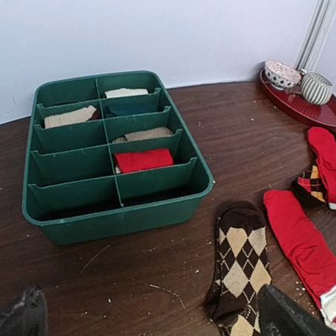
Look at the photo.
what is distance of the green divided tray at (117, 224) to the camera
Reply in plain English. The distance from the camera to the green divided tray at (117, 224) is 295 millimetres.
how far is pixel (301, 34) from the green divided tray at (117, 224) in real life
Reply in plain English. Measured in 3D, the distance from the green divided tray at (117, 224) to pixel (301, 34) is 799 millimetres.
How far would I have to move to get from pixel (149, 137) to pixel (18, 57) in a straight line? Reply in plain English. The direct distance between pixel (149, 137) and pixel (18, 57) works out to 306 millimetres.
